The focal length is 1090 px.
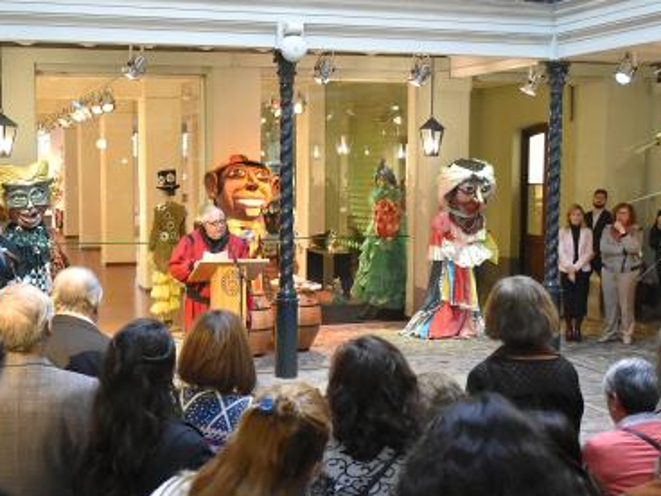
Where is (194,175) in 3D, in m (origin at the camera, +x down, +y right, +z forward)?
(-0.83, -1.54, 12.30)

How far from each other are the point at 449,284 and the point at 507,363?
7578mm

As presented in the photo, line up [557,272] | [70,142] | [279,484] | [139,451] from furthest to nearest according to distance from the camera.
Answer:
[70,142] > [557,272] > [139,451] > [279,484]

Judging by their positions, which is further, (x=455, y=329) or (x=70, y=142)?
(x=70, y=142)

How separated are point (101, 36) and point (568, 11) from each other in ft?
13.7

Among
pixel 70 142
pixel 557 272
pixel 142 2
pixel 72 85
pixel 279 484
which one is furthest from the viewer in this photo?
pixel 70 142

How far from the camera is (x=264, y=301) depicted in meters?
9.94

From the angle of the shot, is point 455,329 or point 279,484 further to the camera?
point 455,329

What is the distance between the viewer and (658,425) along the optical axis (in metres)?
2.88

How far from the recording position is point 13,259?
793 centimetres

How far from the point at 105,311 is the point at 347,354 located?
1057 centimetres

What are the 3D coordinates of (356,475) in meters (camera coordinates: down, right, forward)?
(0.50, 0.06, 2.42)

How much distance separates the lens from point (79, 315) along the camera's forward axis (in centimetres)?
390

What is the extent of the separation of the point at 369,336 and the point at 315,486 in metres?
0.42

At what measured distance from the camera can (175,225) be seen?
11456mm

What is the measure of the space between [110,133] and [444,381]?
1588 centimetres

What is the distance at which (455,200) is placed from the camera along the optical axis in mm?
11020

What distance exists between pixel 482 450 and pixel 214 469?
1.56ft

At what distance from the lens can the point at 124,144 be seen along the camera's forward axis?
17.8 m

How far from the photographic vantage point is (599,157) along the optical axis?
1304cm

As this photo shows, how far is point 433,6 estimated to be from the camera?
380 inches

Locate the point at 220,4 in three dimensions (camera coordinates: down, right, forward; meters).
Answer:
(-2.01, -0.91, 8.94)

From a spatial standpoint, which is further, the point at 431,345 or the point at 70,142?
the point at 70,142
